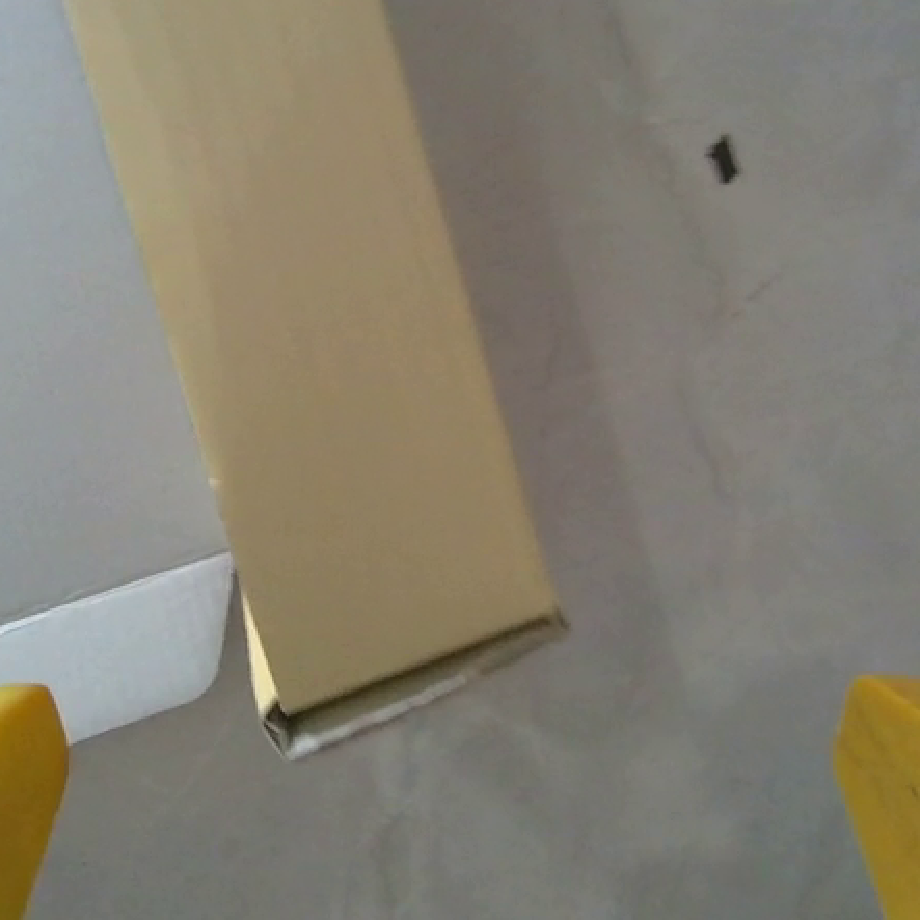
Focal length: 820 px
Is 'go left' good advice for getting the gripper to the white strip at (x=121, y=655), judging by the camera view?

yes

Moving sideways at a steady speed, the white strip would exit the picture quickest by heading which way, left or right?

left

